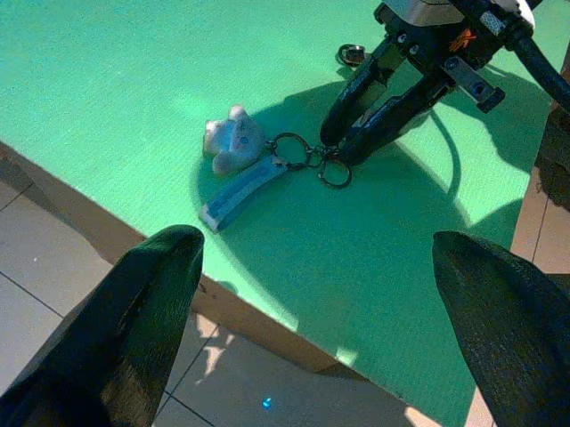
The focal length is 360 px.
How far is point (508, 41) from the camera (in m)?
0.15
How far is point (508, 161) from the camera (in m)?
0.27
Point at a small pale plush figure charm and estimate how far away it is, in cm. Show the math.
Position in the image: (234, 140)
Edges: (210, 154), (258, 125)
Size in the image = sqrt((258 - 210)^2 + (154 - 125)^2) = 56 px
Real size ≈ 3.5 cm
Distance = focal length * real size / size in the image = 360 * 3.5 / 56 = 22.5 cm
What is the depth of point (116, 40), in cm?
26.8
